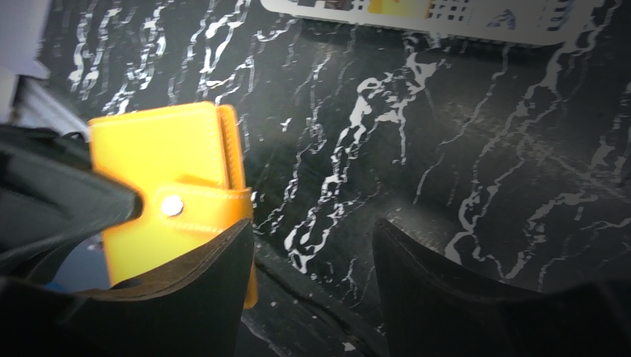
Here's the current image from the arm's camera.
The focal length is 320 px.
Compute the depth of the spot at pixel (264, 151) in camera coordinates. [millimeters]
373 mm
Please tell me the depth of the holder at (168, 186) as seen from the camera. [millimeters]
154 mm
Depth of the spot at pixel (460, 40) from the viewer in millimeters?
284 mm
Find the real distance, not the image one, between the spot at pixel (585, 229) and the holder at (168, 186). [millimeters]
303 mm
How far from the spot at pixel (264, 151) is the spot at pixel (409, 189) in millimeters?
168 mm
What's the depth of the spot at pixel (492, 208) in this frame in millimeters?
279 mm
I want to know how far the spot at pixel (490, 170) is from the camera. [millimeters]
279 mm
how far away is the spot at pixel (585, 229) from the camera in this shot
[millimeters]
253 mm
